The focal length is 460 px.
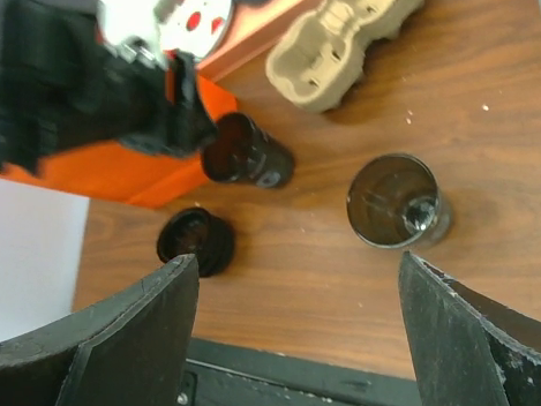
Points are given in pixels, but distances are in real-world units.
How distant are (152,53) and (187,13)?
1.441ft

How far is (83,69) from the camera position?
322 mm

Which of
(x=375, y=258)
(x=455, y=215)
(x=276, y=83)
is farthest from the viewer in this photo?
(x=276, y=83)

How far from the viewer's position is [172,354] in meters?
0.123

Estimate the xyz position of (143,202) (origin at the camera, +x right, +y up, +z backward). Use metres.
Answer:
(-0.200, 0.001, -0.735)

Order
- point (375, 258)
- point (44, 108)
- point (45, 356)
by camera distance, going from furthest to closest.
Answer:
point (375, 258)
point (44, 108)
point (45, 356)

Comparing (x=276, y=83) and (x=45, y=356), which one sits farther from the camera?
(x=276, y=83)

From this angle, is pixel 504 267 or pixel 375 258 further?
pixel 375 258

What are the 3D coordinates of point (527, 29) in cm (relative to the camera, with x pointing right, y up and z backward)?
(26.6, 18.0, -45.0)

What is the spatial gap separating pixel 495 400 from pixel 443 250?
1.347 feet

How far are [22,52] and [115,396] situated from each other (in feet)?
0.919

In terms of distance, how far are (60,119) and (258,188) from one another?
335mm

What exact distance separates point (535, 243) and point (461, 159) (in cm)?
11.3

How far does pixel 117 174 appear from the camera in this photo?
628 mm

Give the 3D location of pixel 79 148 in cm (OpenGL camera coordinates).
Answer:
(-14.6, 4.2, -35.7)

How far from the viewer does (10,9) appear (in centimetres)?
28.5

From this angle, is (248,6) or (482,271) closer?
(482,271)

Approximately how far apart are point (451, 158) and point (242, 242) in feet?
0.981

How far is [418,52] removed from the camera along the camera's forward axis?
0.524 meters

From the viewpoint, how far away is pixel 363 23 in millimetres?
492

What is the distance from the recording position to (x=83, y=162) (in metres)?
0.580

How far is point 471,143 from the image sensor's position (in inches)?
18.25

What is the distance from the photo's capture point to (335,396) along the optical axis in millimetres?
503
